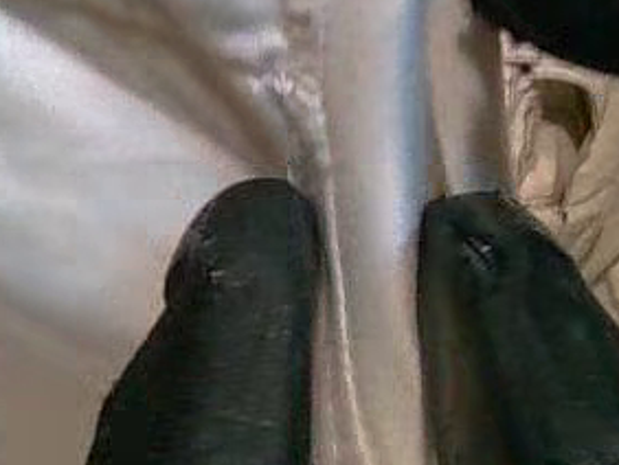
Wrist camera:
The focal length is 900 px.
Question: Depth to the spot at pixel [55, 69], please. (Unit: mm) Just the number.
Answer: 111

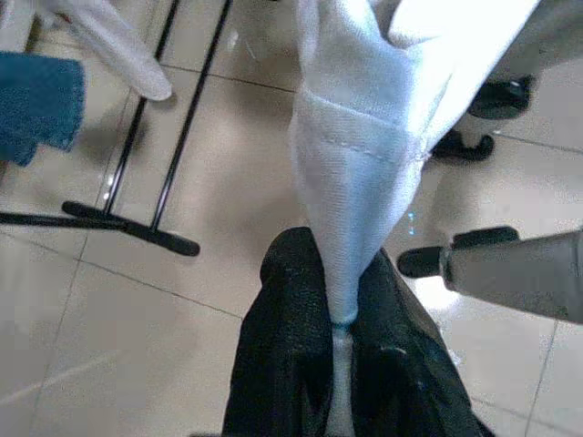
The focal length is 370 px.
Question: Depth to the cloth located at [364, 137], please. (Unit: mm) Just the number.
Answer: 59

